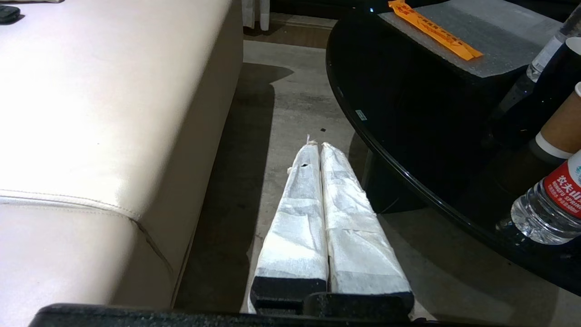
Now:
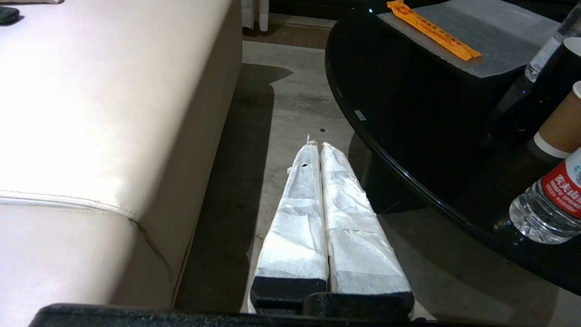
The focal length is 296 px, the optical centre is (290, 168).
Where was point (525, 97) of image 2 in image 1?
[526, 97]
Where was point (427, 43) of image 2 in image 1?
[429, 43]
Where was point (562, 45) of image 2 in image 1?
[564, 45]
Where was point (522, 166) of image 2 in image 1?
[523, 166]
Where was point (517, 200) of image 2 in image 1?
[519, 200]
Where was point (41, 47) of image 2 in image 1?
[42, 46]
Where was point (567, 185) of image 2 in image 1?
[569, 186]
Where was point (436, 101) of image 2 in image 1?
[437, 101]
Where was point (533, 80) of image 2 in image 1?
[534, 80]
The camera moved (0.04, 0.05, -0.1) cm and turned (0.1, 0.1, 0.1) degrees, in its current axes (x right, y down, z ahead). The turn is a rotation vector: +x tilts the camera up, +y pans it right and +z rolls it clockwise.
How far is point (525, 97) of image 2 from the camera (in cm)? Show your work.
Same point in image 1: (526, 97)
Lens distortion: small
With the camera's turn undone = (526, 97) rotated by (-0.1, -0.1, -0.1) degrees = (525, 97)
Disparity in x = 525 - 525 = 0 px, too small to triangulate
Depth by eye: about 56.4 cm
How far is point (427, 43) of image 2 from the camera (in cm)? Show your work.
Same point in image 1: (429, 43)
Lens distortion: small
With the camera's turn undone = (429, 43) rotated by (-0.1, -0.1, -0.1) degrees = (428, 43)
Disparity in x = 428 - 427 = 1 px, too small to triangulate
Depth by eye: about 66.6 cm
